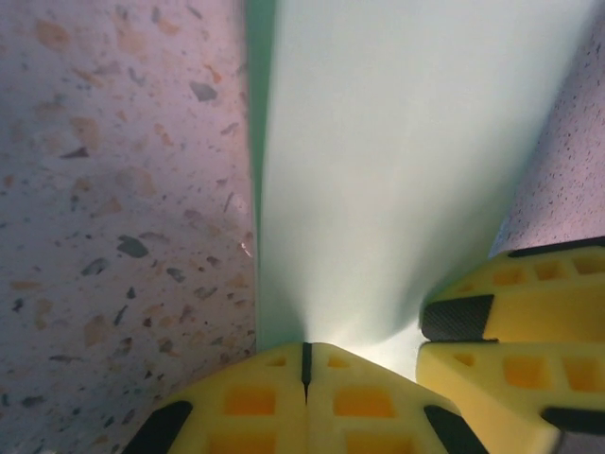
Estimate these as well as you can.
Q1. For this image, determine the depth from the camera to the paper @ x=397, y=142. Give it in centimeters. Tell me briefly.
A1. The camera is 9.0cm from the paper @ x=397, y=142.

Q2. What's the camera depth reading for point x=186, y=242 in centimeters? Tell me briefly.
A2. Roughly 6.3cm from the viewpoint.

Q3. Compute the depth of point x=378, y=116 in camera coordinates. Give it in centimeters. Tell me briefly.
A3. Roughly 8.3cm from the viewpoint.

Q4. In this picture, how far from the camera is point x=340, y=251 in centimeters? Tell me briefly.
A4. It's roughly 9.1cm from the lens.

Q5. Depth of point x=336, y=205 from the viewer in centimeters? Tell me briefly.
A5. About 8.4cm.

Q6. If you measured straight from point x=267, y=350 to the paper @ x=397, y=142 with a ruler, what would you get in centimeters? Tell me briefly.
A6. My estimate is 5.9cm.

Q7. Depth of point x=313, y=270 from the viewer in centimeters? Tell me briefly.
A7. 8.7cm or so.

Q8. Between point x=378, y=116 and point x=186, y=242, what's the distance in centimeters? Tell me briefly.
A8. Somewhere around 5.0cm.

